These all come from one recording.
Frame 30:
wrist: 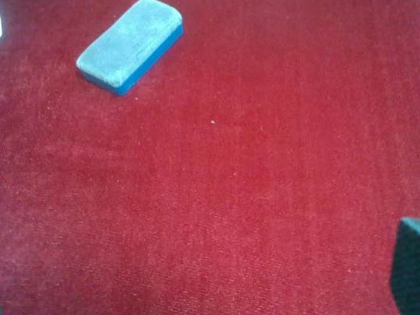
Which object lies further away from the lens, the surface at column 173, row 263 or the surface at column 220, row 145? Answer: Given the surface at column 173, row 263 and the surface at column 220, row 145, the farther one from the lens is the surface at column 220, row 145.
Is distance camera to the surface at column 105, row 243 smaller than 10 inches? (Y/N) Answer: N
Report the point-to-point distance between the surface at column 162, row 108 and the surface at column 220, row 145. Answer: The distance of the surface at column 162, row 108 from the surface at column 220, row 145 is about 2.8 inches.
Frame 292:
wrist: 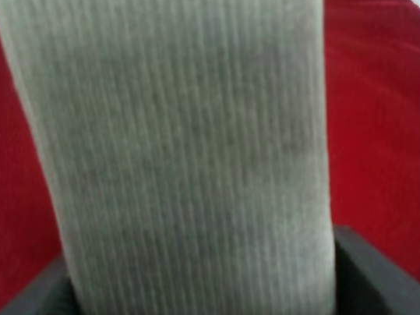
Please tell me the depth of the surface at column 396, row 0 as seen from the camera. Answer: Along the camera's viewing axis, the surface at column 396, row 0 is 16.4 inches out.
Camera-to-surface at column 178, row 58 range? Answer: Relative to the camera, the surface at column 178, row 58 sits at a depth of 2.9 inches.
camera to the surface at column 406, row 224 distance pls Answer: The depth of the surface at column 406, row 224 is 12.2 inches.
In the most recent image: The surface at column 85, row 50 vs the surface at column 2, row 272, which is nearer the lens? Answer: In the depth comparison of the surface at column 85, row 50 and the surface at column 2, row 272, the closer one is the surface at column 85, row 50.
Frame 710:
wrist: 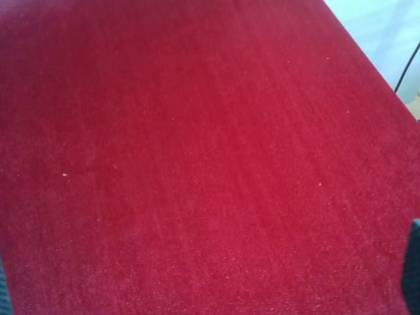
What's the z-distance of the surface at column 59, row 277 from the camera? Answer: The surface at column 59, row 277 sits 15.3 inches from the camera.
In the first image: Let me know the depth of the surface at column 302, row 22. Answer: From where the picture was taken, the surface at column 302, row 22 is about 20.4 inches away.
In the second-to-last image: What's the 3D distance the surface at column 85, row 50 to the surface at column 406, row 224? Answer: The vector from the surface at column 85, row 50 to the surface at column 406, row 224 has a length of 11.2 inches.
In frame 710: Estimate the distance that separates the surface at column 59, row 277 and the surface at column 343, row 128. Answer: The direct distance between the surface at column 59, row 277 and the surface at column 343, row 128 works out to 11.1 inches.
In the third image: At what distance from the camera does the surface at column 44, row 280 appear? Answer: Measured from the camera, the surface at column 44, row 280 is 15.3 inches away.
